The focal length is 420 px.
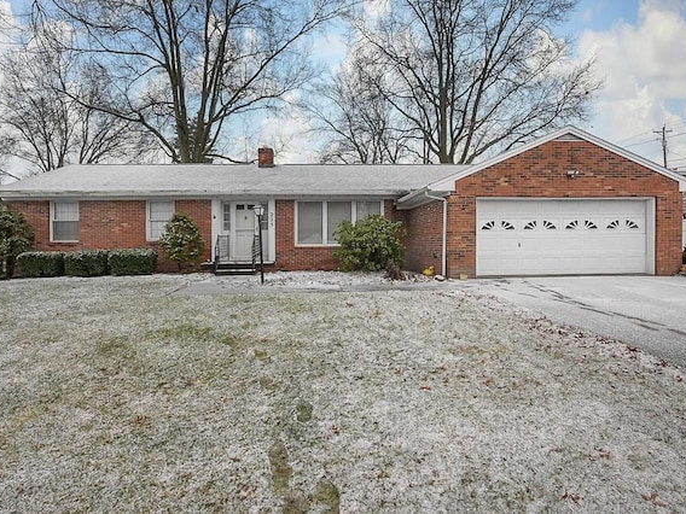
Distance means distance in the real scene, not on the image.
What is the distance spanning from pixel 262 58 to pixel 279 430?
73.5ft

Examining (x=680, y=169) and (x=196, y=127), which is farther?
(x=680, y=169)

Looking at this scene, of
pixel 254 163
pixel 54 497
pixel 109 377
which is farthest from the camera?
pixel 254 163

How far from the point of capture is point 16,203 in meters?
12.2

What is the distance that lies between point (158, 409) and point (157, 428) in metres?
0.30

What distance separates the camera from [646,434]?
2984 millimetres

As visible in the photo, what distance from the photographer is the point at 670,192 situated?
11.1m

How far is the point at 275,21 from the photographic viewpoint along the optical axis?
20.5m

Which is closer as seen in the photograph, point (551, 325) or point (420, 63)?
point (551, 325)

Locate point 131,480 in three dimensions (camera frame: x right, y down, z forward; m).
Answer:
(-1.26, 1.33, 2.48)

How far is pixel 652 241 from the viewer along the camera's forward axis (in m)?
11.1

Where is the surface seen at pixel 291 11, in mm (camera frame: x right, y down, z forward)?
(-2454, -11691, 20101)

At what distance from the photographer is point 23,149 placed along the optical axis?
2346 centimetres

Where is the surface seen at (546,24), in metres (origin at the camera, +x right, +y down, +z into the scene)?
(10.01, -11.45, 21.15)

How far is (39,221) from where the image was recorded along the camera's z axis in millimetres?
12246

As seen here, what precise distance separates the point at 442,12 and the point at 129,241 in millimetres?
19083

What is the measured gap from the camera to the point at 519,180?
10.7m

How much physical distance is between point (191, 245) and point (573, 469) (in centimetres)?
1105

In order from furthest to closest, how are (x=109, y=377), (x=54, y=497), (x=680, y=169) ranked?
(x=680, y=169)
(x=109, y=377)
(x=54, y=497)

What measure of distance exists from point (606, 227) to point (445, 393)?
9.76 meters

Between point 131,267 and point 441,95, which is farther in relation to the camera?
point 441,95

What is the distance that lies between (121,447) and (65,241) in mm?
11751

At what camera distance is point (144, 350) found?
4.57m
